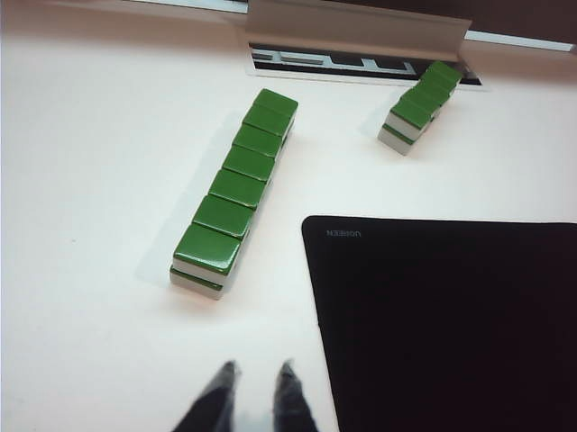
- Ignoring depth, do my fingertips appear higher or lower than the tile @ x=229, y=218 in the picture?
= lower
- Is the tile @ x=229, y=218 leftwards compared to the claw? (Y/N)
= Y
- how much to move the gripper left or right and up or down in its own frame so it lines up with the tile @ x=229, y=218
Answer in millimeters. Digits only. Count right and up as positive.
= -47, -83
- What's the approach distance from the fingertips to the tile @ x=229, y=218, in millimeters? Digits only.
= 226
